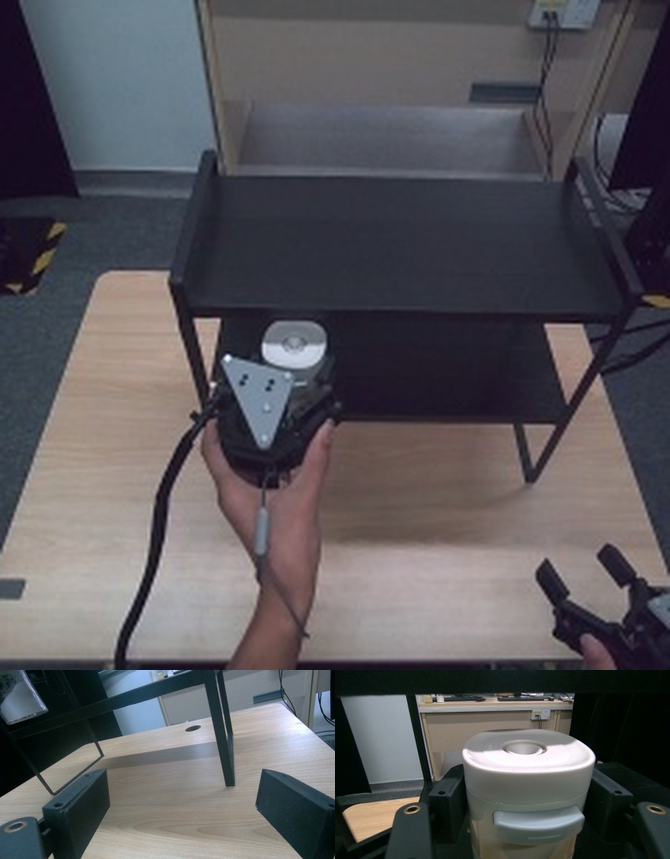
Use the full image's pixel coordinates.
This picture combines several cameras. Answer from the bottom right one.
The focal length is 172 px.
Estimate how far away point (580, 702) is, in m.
1.382
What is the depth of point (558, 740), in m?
0.091
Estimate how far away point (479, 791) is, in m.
0.070
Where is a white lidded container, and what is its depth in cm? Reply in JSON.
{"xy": [528, 788], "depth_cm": 6.4}
